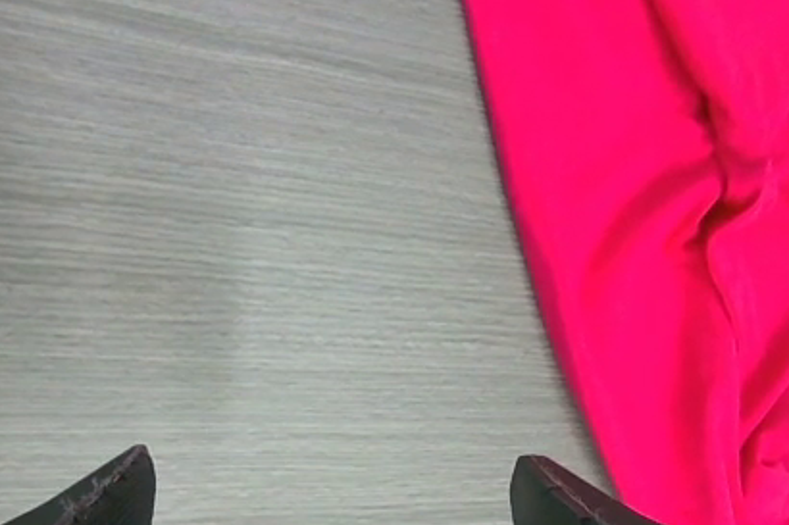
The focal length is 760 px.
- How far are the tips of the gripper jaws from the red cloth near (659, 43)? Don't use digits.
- Eleven inches.
